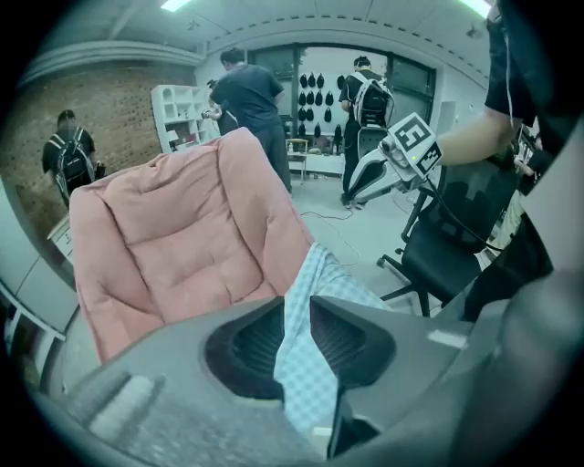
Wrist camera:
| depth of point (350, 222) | 148cm |
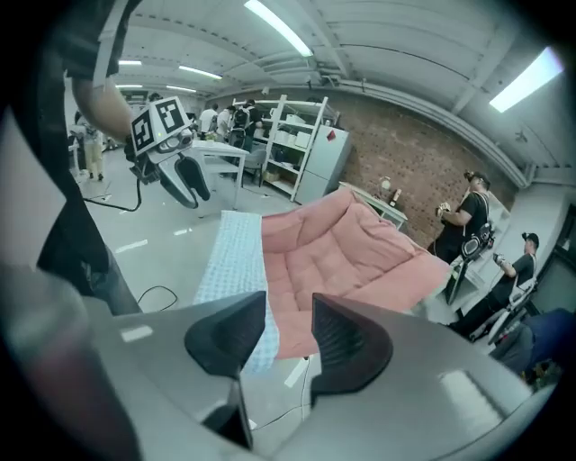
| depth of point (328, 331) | 8cm |
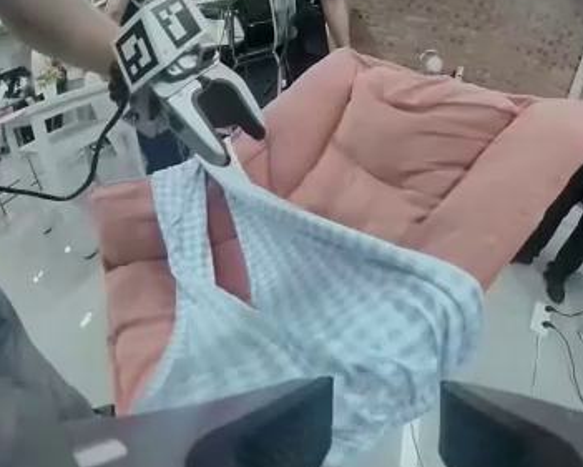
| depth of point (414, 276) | 20cm |
